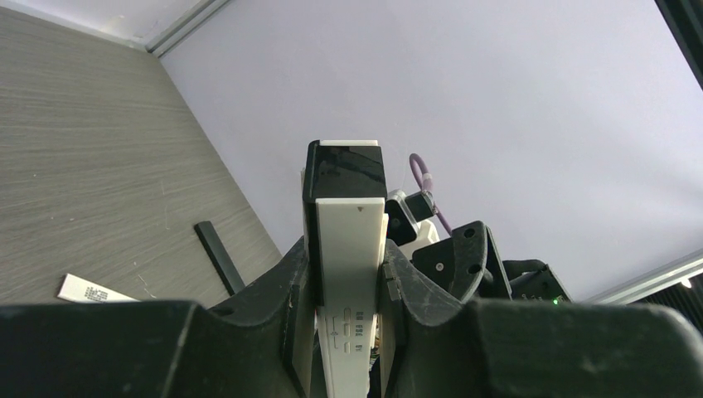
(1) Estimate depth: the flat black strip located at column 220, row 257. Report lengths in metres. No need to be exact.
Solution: 0.63 m
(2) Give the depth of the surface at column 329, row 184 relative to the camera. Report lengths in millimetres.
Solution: 99 mm
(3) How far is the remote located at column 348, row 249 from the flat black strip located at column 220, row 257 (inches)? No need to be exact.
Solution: 23 in
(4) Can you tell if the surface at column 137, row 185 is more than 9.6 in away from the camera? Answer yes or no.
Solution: yes
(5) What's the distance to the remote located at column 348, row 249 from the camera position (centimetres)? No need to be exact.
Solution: 11 cm
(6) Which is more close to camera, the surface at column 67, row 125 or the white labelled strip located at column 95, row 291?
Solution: the white labelled strip located at column 95, row 291
